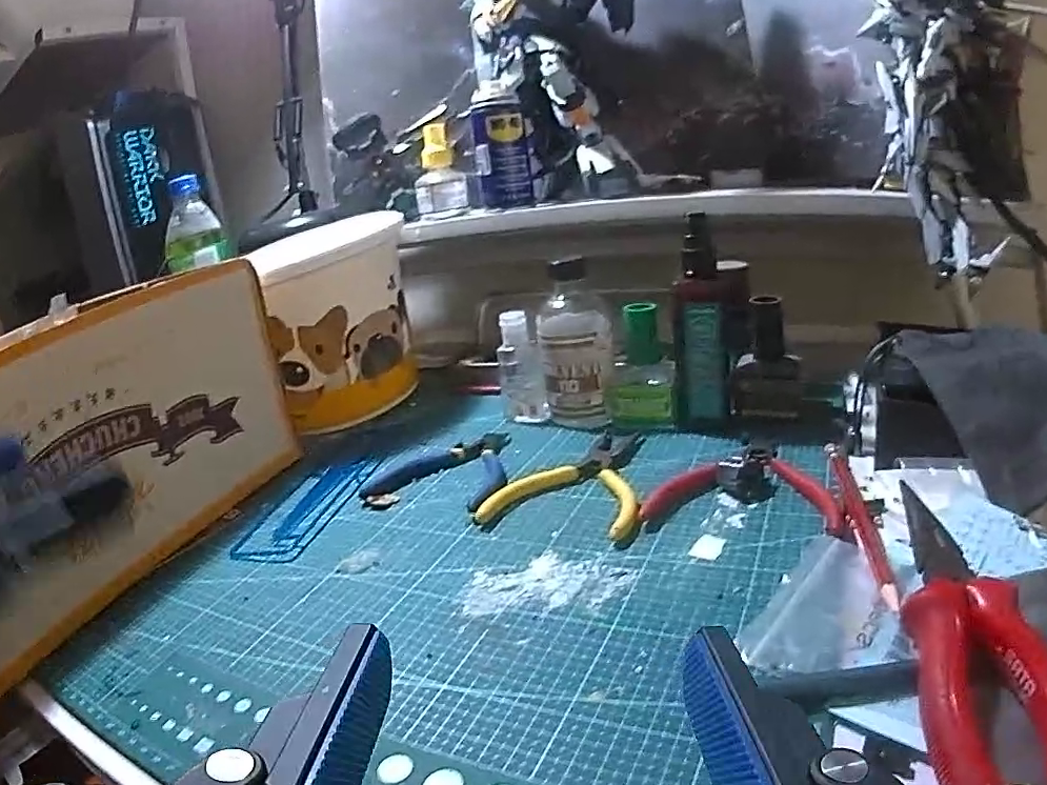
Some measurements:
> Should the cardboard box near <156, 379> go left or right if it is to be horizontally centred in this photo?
right
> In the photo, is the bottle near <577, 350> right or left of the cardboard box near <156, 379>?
right
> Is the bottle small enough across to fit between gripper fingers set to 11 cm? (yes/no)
Yes
